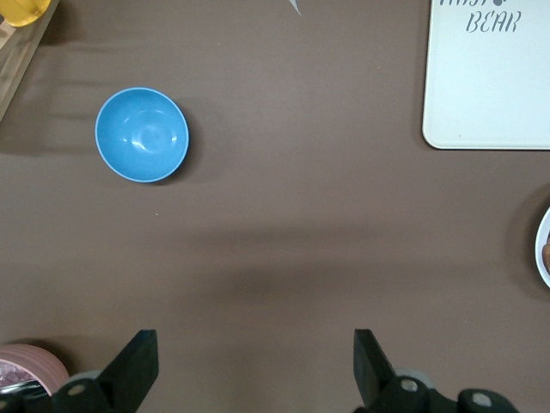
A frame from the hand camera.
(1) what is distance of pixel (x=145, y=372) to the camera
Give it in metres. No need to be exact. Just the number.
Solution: 0.14
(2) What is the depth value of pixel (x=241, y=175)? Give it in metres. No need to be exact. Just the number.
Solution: 0.54
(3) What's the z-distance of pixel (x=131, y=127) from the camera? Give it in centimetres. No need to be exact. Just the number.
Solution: 51
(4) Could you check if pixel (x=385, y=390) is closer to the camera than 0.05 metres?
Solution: no
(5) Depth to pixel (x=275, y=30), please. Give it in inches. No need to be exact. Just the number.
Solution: 20
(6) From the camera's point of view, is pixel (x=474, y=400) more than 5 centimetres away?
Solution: yes
